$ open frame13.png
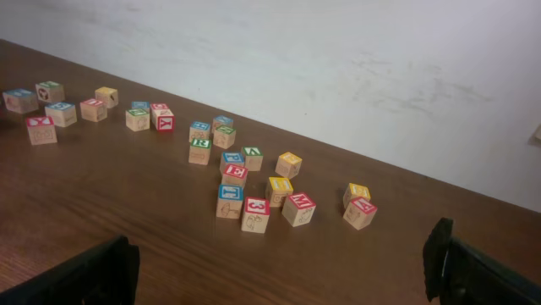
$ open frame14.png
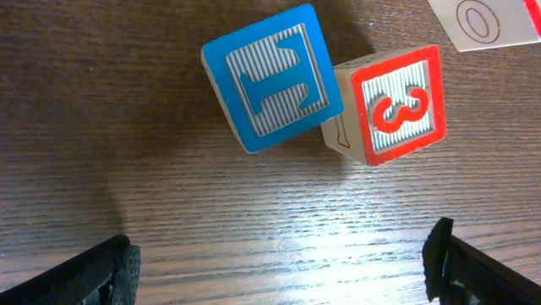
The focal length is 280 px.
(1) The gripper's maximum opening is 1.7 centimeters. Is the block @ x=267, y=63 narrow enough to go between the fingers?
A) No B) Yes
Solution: A
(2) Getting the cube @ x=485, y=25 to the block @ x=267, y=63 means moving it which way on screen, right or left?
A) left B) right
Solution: A
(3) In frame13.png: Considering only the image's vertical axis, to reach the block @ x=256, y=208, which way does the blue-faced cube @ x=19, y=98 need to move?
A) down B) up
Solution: A
